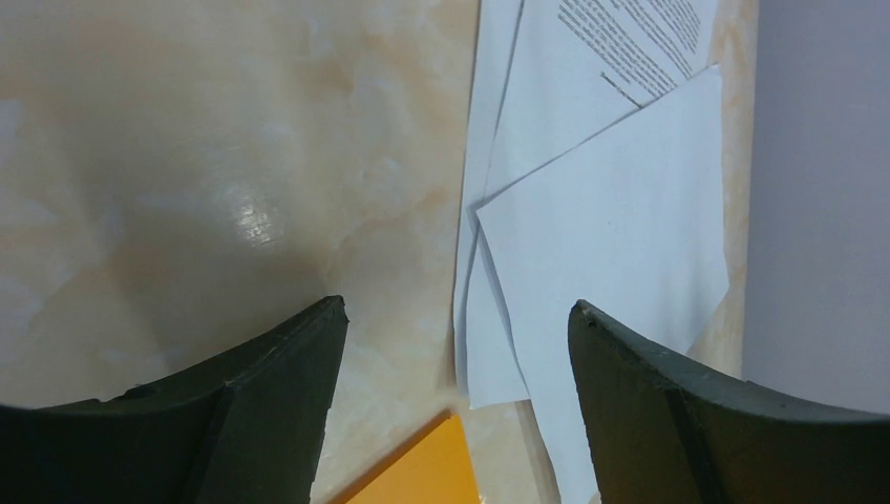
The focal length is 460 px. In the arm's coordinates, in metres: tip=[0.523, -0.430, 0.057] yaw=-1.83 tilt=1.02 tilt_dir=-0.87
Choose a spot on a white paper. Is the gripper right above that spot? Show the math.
White paper: pixel (604, 230)
Spot straight below the gripper: (400, 298)
Error right in the image ≈ 0.143 m
Error up in the image ≈ 0.022 m
Image right, in the arm's axes = (cos(yaw), sin(yaw)) = (cos(-1.83), sin(-1.83)) = (-0.256, -0.967)
Image up, in the arm's axes = (-sin(yaw), cos(yaw)) = (0.967, -0.256)
Move = error right * image right + error up * image up = 0.143 * (-0.256, -0.967) + 0.022 * (0.967, -0.256) = (-0.015, -0.144) m
Goal = tip + move = (0.523, -0.430) + (-0.015, -0.144) = (0.508, -0.574) m
Distance to move = sqrt((-0.015)^2 + (-0.144)^2) = 0.145 m
Lined up (within 0.02 m)? 0.145 >= 0.02, so no
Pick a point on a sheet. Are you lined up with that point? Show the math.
Sheet: pixel (495, 65)
Spot straight below the gripper: (400, 298)
Error right in the image ≈ 0.044 m
Error up in the image ≈ 0.092 m
Image right, in the arm's axes = (cos(yaw), sin(yaw)) = (cos(-1.83), sin(-1.83)) = (-0.256, -0.967)
Image up, in the arm's axes = (-sin(yaw), cos(yaw)) = (0.967, -0.256)
Move = error right * image right + error up * image up = 0.044 * (-0.256, -0.967) + 0.092 * (0.967, -0.256) = (0.078, -0.066) m
Goal = tip + move = (0.523, -0.430) + (0.078, -0.066) = (0.601, -0.496) m
Distance to move = sqrt(0.078^2 + (-0.066)^2) = 0.102 m
Lined up (within 0.02 m)? 0.102 >= 0.02, so no
